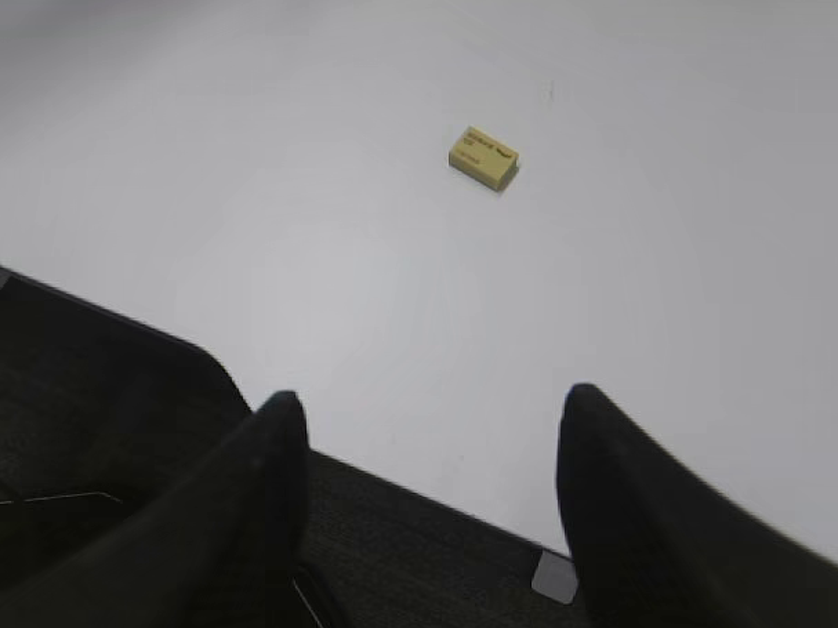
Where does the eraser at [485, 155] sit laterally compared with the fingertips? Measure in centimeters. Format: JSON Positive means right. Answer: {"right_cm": 3.0}
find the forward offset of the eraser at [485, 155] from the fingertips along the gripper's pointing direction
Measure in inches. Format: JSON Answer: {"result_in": 10.2}
